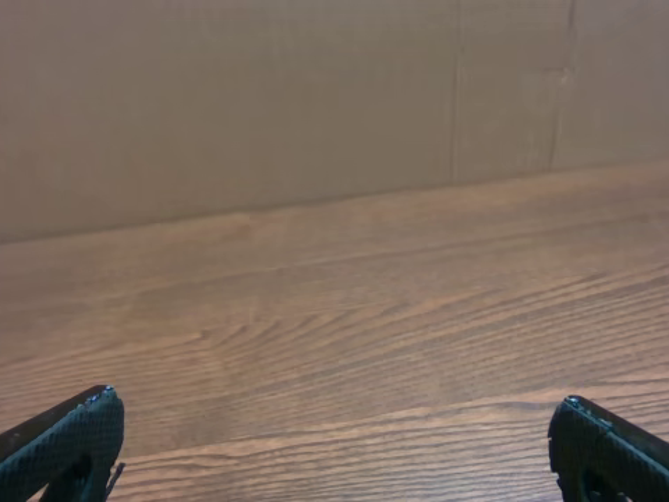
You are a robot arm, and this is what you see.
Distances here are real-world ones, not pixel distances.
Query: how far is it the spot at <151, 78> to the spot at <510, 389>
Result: Approximately 19.6 inches
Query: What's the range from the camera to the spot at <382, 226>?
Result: Approximately 21.4 inches
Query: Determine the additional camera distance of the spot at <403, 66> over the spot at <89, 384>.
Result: Approximately 7.7 inches
